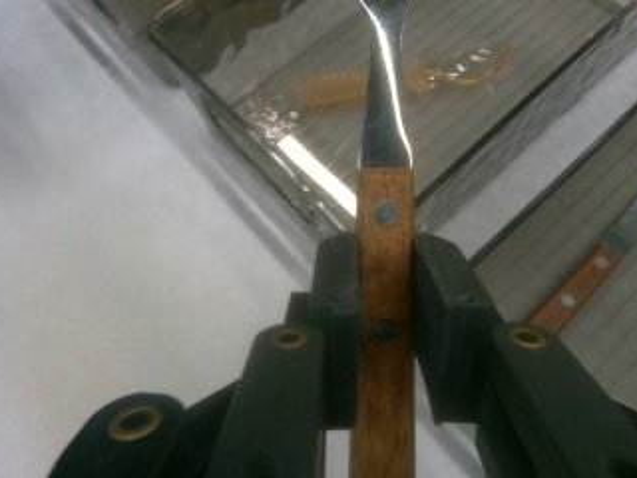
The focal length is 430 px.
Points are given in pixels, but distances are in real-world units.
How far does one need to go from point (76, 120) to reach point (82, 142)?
0.019 m

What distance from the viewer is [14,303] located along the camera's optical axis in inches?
9.88

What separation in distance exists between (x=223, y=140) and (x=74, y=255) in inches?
4.29

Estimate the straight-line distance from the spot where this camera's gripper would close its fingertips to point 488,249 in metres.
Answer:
0.136

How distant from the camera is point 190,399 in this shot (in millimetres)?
220

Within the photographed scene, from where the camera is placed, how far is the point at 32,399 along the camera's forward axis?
230 mm

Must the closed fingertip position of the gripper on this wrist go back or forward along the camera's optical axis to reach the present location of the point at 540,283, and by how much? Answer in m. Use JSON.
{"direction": "forward", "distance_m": 0.104}

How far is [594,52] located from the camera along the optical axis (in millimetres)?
190

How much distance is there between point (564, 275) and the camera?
0.706 ft

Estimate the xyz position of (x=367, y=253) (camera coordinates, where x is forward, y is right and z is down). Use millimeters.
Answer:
(83, 10, 3)

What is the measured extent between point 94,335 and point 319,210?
5.96 inches

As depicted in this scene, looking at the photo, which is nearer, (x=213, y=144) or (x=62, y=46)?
(x=213, y=144)

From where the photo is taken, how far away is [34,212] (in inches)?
10.69

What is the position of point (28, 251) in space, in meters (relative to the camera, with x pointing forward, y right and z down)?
(0.262, -0.168, 0.008)

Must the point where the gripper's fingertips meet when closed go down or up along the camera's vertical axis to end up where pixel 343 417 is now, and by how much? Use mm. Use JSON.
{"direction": "down", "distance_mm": 23}

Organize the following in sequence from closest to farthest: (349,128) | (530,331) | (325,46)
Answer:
(530,331), (349,128), (325,46)

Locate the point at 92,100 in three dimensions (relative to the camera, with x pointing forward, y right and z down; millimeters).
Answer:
(297, -150, -92)

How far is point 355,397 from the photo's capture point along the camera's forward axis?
71 mm

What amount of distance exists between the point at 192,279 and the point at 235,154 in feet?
0.247

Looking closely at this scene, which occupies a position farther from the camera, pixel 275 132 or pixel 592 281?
pixel 275 132

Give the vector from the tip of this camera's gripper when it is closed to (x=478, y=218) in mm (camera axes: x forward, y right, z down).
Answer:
(123, 73, -18)

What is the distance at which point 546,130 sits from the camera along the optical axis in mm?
246

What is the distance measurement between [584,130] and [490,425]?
9.41 inches

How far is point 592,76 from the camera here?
0.748 ft

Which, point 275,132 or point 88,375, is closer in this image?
point 88,375

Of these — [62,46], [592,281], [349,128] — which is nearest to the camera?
[592,281]

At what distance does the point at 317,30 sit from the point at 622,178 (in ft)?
0.684
